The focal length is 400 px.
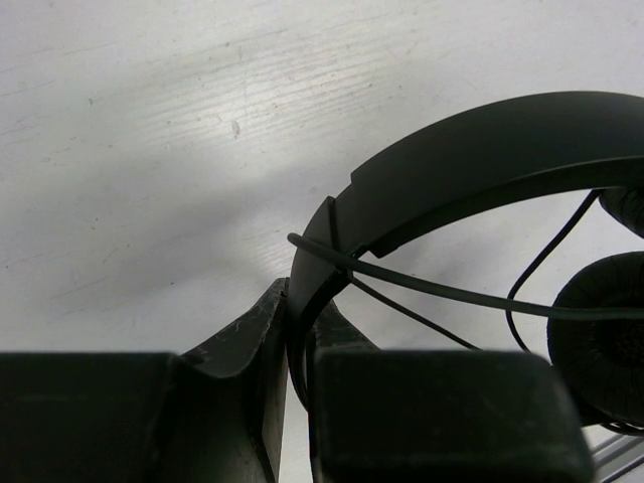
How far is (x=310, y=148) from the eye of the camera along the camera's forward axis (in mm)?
222

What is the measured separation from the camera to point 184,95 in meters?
0.199

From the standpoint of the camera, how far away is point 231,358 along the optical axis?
0.076 meters

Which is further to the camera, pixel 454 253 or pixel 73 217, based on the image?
pixel 454 253

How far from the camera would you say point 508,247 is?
0.903 feet

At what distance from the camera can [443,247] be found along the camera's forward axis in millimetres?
260

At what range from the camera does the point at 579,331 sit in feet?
0.537

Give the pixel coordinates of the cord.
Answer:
[443, 290]

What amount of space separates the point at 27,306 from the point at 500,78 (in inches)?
11.80

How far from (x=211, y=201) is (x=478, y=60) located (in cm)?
18.1

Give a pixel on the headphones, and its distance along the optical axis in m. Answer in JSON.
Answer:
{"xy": [403, 191], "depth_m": 0.079}

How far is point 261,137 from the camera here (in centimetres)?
21.4

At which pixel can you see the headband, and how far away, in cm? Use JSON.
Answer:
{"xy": [503, 141], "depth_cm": 7.4}

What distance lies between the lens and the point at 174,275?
21.7 centimetres

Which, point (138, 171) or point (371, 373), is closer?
point (371, 373)

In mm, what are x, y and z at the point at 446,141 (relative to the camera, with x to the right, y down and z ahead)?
(27, -21, 81)

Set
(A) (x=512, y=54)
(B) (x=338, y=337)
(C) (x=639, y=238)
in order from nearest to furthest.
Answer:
1. (B) (x=338, y=337)
2. (A) (x=512, y=54)
3. (C) (x=639, y=238)

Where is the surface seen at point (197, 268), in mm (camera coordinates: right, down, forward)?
(-65, 13, 219)

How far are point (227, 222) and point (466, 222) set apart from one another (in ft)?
0.508

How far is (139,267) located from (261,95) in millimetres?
112
